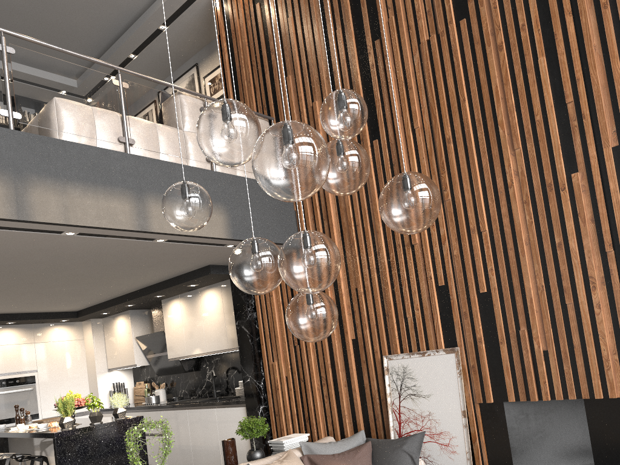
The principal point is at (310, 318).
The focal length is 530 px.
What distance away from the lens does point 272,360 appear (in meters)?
5.66

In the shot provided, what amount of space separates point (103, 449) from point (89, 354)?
11.5ft

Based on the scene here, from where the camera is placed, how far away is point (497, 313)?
3966 millimetres

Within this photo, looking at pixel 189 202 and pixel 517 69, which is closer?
pixel 189 202

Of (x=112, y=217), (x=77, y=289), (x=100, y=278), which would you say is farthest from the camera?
(x=77, y=289)

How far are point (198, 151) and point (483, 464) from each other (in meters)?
3.51

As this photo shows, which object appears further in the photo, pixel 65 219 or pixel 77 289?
pixel 77 289

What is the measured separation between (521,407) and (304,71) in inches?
145

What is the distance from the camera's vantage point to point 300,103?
17.0 ft

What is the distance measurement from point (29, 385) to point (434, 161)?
651 centimetres

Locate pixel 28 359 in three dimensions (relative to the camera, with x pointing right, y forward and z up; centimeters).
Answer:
(-410, 773, -59)

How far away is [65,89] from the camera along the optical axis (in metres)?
3.81

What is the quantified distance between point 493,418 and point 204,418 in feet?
11.6

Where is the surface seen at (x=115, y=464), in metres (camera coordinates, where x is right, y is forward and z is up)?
(-1.92, 5.22, -1.44)

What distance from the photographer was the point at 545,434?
3.99 meters

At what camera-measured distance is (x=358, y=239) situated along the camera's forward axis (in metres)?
4.83

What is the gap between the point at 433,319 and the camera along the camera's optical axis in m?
4.35

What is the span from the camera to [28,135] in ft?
11.5

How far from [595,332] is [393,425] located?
1.77 m

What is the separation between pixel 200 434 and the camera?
251 inches

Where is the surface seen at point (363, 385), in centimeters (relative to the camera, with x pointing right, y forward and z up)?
(49, 485, -62)

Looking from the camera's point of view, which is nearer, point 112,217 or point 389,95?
point 112,217

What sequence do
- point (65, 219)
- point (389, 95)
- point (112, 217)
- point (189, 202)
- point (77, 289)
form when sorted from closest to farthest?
point (189, 202) < point (65, 219) < point (112, 217) < point (389, 95) < point (77, 289)
